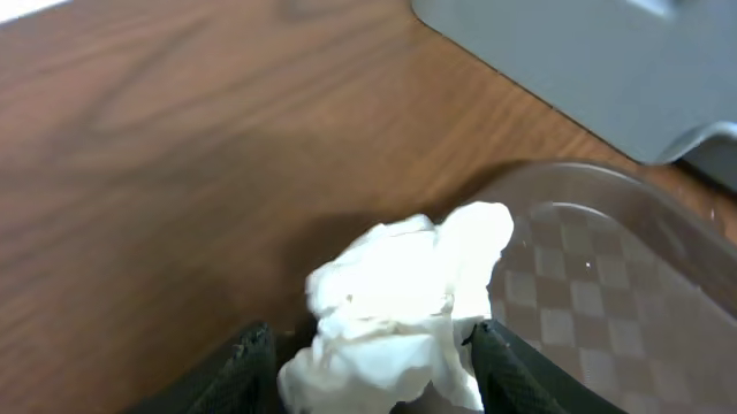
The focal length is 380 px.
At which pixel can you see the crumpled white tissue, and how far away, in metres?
[396,300], 0.096 metres

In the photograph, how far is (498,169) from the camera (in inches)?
6.85

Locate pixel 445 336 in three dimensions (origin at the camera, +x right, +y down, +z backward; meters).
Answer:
(0.018, 0.032, -0.092)

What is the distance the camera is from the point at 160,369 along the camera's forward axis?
122mm

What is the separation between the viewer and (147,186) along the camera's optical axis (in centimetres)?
15.9

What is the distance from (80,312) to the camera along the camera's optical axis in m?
0.13

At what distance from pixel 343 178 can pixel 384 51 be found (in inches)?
3.66

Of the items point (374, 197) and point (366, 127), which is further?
point (366, 127)

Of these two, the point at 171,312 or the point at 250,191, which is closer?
the point at 171,312

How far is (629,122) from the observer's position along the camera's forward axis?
0.557 ft

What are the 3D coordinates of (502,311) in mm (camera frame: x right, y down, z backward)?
(48, 38, -137)

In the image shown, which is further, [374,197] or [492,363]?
[374,197]

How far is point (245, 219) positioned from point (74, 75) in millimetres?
130

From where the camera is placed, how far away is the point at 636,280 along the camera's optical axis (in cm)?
14.8

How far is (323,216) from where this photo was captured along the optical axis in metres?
0.16

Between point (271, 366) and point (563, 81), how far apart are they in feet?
0.59

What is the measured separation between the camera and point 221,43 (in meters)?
0.21

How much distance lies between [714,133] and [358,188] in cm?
14.6
